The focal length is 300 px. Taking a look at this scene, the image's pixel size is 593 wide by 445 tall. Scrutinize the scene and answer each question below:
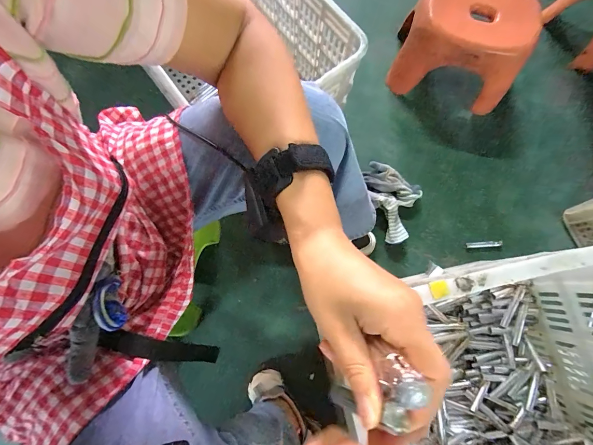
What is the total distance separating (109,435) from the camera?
30.1cm

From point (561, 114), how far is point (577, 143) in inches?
3.74

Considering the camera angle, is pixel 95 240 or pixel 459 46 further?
pixel 459 46

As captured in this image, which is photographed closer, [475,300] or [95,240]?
[95,240]

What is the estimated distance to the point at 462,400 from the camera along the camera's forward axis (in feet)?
2.092

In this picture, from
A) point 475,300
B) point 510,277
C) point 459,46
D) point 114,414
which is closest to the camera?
point 114,414

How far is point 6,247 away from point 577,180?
1110mm

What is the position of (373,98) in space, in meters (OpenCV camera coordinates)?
(0.223, -0.356, 0.878)

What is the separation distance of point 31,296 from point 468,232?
85.2cm

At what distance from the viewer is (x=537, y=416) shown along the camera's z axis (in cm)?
58.9

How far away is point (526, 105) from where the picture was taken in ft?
2.839

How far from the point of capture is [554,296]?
0.575 metres

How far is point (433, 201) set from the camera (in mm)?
815

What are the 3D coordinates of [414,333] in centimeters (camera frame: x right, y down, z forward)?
(6.3, 5.9, 16.3)

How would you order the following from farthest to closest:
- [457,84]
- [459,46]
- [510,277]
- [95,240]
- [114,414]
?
[457,84], [459,46], [510,277], [114,414], [95,240]

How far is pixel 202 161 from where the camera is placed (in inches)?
14.05

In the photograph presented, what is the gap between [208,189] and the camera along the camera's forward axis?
382 mm

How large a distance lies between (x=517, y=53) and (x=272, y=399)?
904 millimetres

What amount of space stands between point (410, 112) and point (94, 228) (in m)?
0.847

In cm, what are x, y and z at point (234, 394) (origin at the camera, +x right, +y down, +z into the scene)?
(-13.4, 37.1, 65.8)

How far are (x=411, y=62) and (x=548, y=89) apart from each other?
1.352ft

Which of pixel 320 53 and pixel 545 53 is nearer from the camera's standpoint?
pixel 320 53

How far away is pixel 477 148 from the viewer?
84.9 cm
